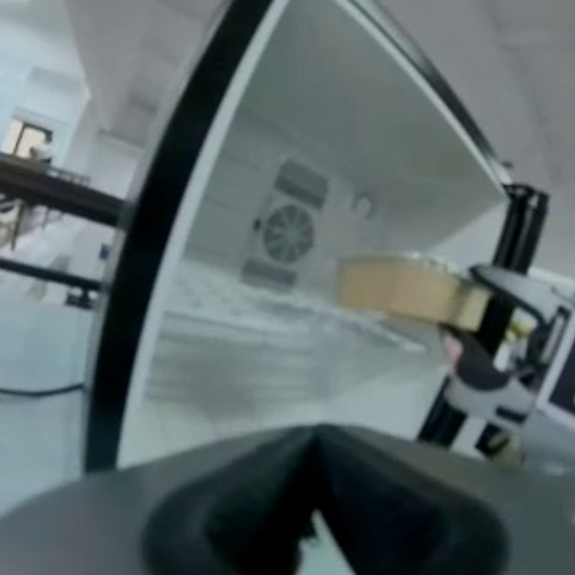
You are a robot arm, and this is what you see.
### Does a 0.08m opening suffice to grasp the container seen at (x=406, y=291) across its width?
yes

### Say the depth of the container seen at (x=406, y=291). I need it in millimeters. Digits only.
214

